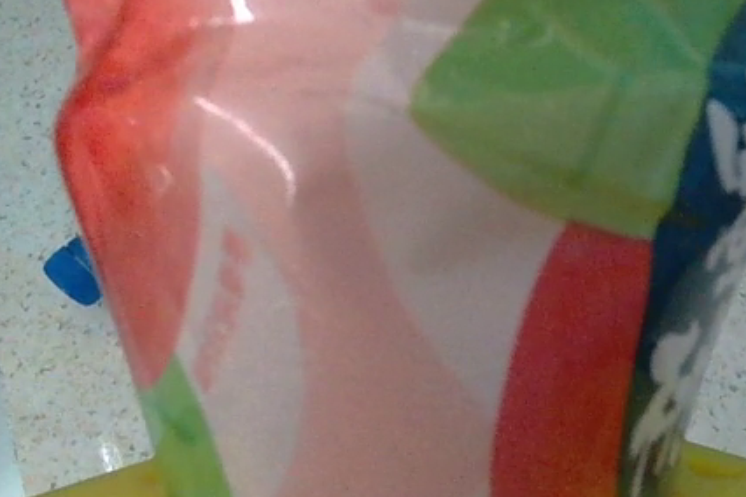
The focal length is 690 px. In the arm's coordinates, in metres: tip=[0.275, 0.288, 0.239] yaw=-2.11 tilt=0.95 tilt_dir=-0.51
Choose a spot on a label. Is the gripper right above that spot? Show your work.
Label: at (391, 140)
Where the gripper would land: (438, 471)
Gap right in the picture ≈ -0.001 m
Gap up in the picture ≈ 0.015 m
Picture right, in the arm's axes = (cos(yaw), sin(yaw)) = (cos(-2.11), sin(-2.11)) = (-0.513, -0.858)
Picture up, in the arm's axes = (-sin(yaw), cos(yaw)) = (0.858, -0.513)
Move = gap right × picture right + gap up × picture up = -0.001 × (-0.513, -0.858) + 0.015 × (0.858, -0.513) = (0.013, -0.007) m
New position = tip + move = (0.275, 0.288) + (0.013, -0.007) = (0.288, 0.281) m
Length of the move = √(0.013² + (-0.007)²) = 0.015 m
Lined up (within 0.02 m)? 0.015 < 0.02, so yes
